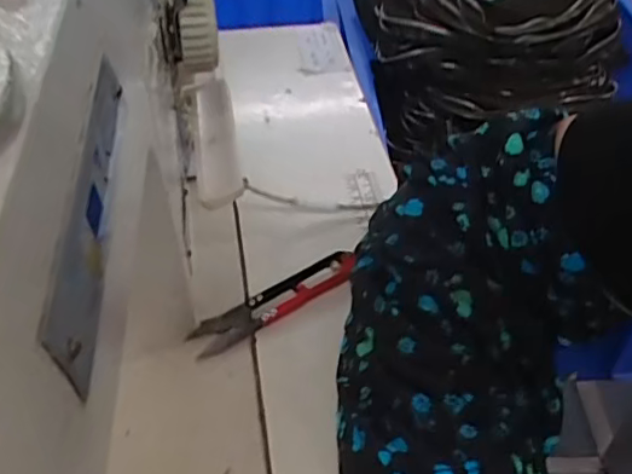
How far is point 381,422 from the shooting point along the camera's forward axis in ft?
0.91

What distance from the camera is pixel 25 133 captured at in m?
0.14

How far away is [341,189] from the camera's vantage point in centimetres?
45.8

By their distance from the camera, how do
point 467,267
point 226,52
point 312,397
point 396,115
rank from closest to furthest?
point 467,267
point 312,397
point 226,52
point 396,115

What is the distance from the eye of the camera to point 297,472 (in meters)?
0.32

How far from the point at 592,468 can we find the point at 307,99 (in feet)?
2.28

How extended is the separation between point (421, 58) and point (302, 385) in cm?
48.6

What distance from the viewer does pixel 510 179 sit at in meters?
0.31

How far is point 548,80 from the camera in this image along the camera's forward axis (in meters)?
0.78

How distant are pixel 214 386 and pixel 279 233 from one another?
121mm

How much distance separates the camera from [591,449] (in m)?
0.96

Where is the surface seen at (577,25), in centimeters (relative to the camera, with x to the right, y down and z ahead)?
(29.8, -24.1, 77.3)

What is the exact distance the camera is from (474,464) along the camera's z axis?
0.807ft

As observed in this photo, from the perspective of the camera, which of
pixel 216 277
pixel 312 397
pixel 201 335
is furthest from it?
pixel 216 277

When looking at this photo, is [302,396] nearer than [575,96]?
Yes

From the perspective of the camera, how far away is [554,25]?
0.78 m

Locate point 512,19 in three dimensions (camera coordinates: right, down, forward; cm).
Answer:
(22.0, -24.2, 75.5)

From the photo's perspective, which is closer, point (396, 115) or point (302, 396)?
point (302, 396)

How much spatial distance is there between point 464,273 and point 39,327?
8.35 inches

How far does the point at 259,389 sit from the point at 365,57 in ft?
1.38

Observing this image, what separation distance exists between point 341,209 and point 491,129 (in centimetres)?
13.5

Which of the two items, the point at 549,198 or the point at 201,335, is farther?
the point at 201,335

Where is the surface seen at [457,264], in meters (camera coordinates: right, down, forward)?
(0.064, 0.012, 0.307)
